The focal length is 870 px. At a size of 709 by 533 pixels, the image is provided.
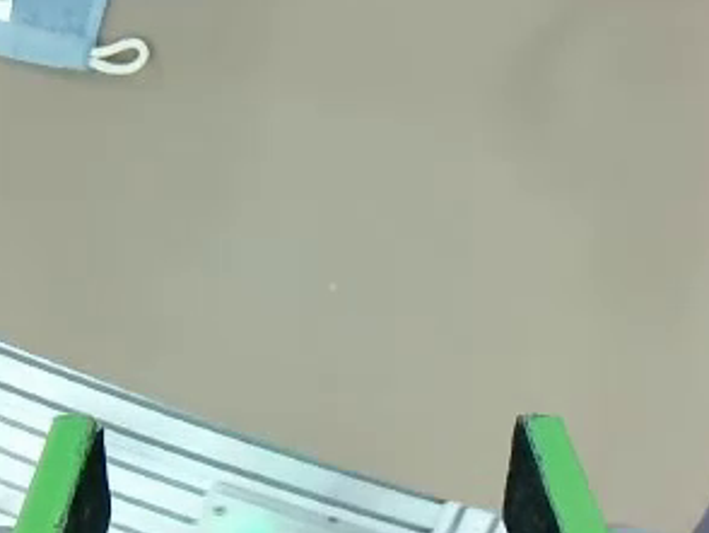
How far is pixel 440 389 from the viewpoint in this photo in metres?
0.50

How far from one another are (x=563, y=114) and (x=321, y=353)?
18.7cm

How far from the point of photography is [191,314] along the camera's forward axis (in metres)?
0.49

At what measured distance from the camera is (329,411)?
1.651 feet

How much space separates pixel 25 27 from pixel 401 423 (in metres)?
0.31

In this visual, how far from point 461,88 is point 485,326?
133 mm

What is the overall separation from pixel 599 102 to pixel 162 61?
234 mm

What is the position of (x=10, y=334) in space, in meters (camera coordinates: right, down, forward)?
(-0.205, 0.042, 0.497)

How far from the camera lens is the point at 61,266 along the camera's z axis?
484 mm

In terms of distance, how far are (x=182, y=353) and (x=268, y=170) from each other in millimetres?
119

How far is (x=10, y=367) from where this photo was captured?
65.4 centimetres

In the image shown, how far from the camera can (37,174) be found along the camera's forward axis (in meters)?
0.47

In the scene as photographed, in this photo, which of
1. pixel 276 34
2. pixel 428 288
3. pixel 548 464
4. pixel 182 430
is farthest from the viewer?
pixel 182 430

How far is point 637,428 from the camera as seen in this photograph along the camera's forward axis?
50.2 cm

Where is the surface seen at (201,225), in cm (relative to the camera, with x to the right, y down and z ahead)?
(-8.4, -2.2, 47.5)

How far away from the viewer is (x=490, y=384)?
1.626 ft

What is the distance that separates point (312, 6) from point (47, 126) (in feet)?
0.53

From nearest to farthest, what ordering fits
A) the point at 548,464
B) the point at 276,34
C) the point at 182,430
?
the point at 548,464 → the point at 276,34 → the point at 182,430

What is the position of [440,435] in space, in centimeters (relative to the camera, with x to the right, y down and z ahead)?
(5.1, 9.9, 50.5)

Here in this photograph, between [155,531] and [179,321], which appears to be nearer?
[179,321]

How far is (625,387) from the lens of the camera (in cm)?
49.5

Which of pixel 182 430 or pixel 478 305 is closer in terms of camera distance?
pixel 478 305

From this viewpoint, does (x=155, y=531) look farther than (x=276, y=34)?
Yes
